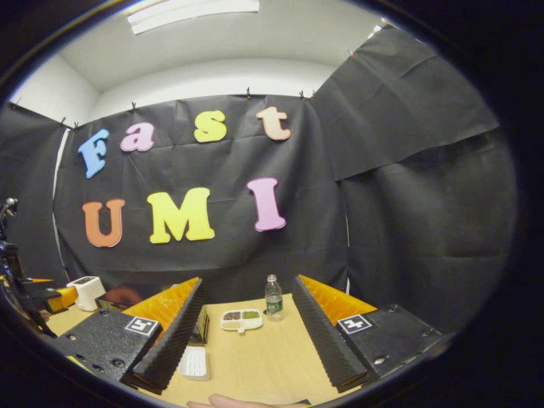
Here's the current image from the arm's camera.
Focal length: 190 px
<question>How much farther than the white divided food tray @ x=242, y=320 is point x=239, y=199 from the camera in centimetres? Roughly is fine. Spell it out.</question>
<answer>thirty-eight centimetres</answer>
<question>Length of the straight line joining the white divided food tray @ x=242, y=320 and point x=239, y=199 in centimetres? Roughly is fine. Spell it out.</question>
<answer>sixty-six centimetres</answer>
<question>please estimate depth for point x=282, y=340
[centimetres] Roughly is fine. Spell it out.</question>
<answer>forty-two centimetres</answer>
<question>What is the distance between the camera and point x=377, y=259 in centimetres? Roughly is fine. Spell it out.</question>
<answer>seventy-nine centimetres</answer>
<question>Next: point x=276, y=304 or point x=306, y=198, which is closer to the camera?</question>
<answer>point x=276, y=304</answer>
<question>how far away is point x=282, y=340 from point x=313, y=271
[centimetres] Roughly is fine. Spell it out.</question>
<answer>sixty centimetres</answer>
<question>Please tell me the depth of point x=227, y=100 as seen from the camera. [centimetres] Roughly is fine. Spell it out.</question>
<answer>ninety-eight centimetres</answer>
